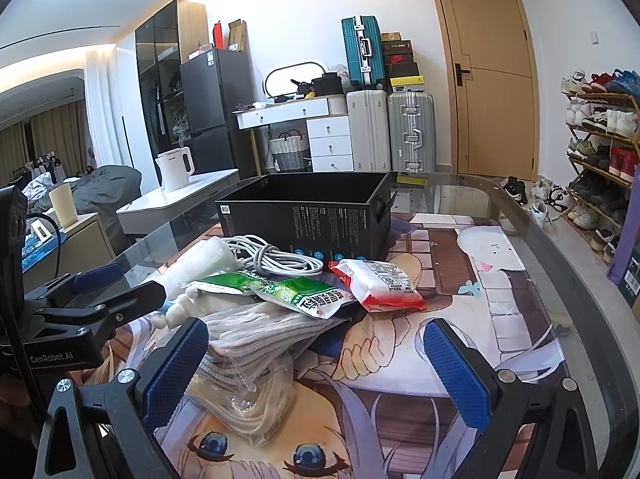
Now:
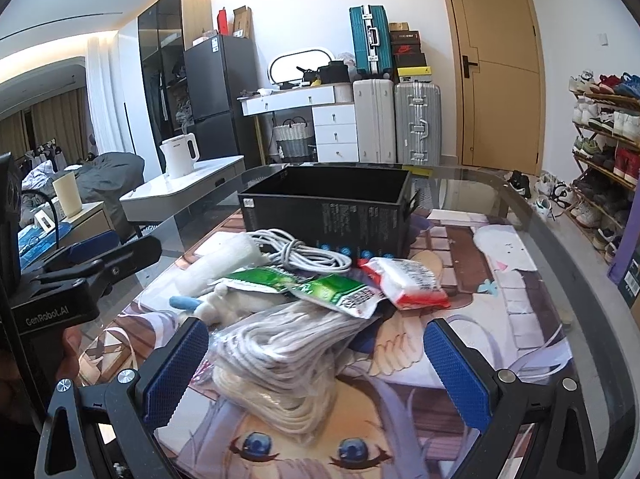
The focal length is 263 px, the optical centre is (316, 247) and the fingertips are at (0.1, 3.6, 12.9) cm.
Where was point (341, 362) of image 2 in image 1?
[304, 365]
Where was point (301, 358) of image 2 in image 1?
[246, 355]
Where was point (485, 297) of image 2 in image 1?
[466, 299]
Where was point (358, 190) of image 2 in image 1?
[333, 194]
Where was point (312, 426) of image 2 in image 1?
[265, 428]
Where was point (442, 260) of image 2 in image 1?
[422, 263]
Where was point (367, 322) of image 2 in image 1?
[331, 324]
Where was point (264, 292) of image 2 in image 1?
[231, 293]
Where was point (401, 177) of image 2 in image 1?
[376, 179]
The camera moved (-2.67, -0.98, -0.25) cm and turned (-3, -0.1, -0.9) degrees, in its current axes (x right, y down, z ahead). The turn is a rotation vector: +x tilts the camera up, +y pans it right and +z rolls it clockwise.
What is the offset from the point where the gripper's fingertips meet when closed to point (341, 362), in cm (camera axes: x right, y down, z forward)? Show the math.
In image 1: (304, 365)
Lens distortion: too large to triangulate
Depth ≈ 17.4 cm
Right of the camera ≈ 1.8 cm
Down from the camera ≈ 8.2 cm
From the fingertips = (right, down, depth) − fingertips = (1.8, 8.2, 17.4) − (0.1, 3.6, 12.9) = (1.7, 4.6, 4.5) cm
If I closed now, would that point be between the fingertips? no
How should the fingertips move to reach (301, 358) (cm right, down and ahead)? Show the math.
In image 1: (246, 355)
Lens distortion: too large to triangulate
Depth ≈ 12.6 cm
Right of the camera ≈ -0.8 cm
Down from the camera ≈ 5.7 cm
From the fingertips = (right, down, depth) − fingertips = (-0.8, 5.7, 12.6) − (0.1, 3.6, 12.9) = (-0.9, 2.1, -0.3) cm
If I closed now, would that point be between the fingertips? no
